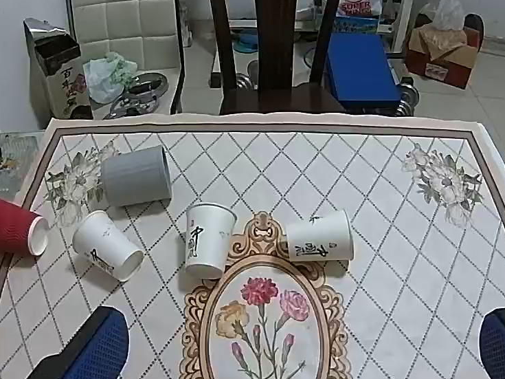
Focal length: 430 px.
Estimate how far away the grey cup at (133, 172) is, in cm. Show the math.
Physical size ≈ 7.8 cm
Opposite edges: (130, 152), (140, 203)
Size in pixels = √((140 − 130)² + (203 − 152)²) = 52 px
Distance from the camera = focal length × physical size / size in pixels = 430 × 7.8 / 52 = 64.5 cm
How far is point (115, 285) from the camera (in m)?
0.55
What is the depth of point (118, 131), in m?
0.75
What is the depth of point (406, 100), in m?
1.95
